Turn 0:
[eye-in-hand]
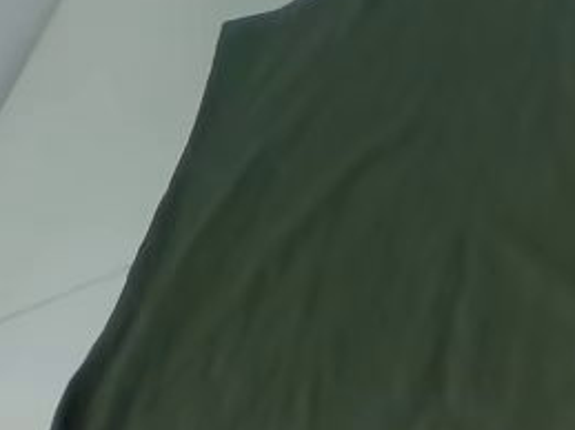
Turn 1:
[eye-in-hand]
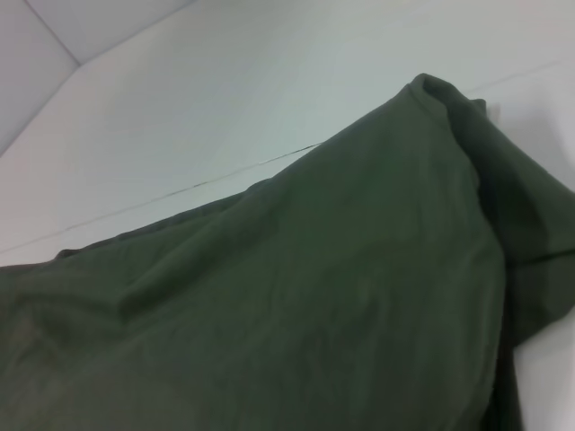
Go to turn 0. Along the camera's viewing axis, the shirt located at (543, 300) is 0.459 meters out.
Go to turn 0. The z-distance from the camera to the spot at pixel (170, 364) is 0.626 meters.
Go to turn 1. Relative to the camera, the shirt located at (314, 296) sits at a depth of 0.302 meters.
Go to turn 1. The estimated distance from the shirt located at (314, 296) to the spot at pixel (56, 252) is 0.350 meters.
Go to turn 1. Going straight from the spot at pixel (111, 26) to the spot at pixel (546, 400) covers 1.074 meters.
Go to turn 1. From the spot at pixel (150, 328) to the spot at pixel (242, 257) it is 0.077 meters.
